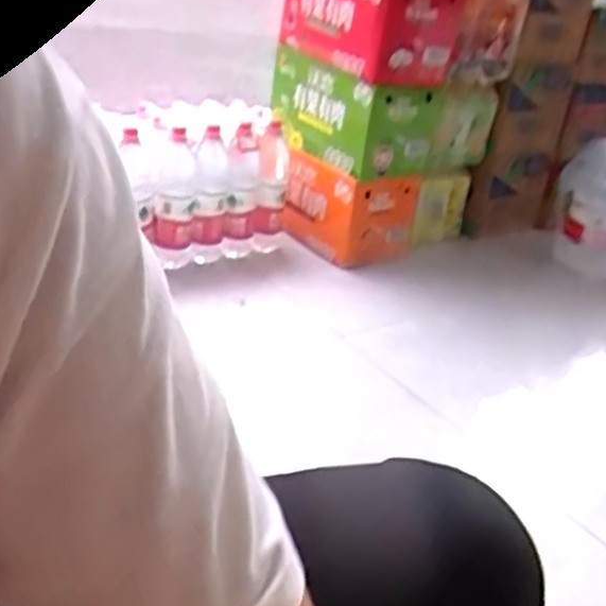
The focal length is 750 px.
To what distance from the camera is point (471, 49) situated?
5.113ft

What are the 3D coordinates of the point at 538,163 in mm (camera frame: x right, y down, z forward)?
(566, -335, 1808)

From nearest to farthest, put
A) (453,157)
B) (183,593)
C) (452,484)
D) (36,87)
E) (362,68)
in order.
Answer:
(36,87) < (183,593) < (452,484) < (362,68) < (453,157)

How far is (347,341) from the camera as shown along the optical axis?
1.535m

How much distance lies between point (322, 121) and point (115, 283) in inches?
56.40

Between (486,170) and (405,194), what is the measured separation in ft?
0.815

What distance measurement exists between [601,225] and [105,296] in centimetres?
161.9

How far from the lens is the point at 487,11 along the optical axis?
1499 millimetres

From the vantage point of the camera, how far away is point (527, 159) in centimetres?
185.1

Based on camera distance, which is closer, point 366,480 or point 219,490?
point 219,490

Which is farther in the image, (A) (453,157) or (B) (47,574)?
(A) (453,157)

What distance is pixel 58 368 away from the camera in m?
0.239

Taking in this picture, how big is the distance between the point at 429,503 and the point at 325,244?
1.251 meters

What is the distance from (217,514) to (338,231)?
1.425 m

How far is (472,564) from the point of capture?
45.2 cm

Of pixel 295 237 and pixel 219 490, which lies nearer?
pixel 219 490

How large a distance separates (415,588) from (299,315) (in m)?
1.187

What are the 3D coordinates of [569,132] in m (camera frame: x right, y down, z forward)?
(0.610, -0.392, 1.723)

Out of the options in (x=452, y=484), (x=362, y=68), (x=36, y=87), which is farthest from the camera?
(x=362, y=68)

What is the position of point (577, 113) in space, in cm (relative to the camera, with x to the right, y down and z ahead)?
(62.8, -43.4, 171.8)

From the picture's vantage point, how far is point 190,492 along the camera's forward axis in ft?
0.871

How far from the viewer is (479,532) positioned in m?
0.452

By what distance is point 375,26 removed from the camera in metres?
1.443
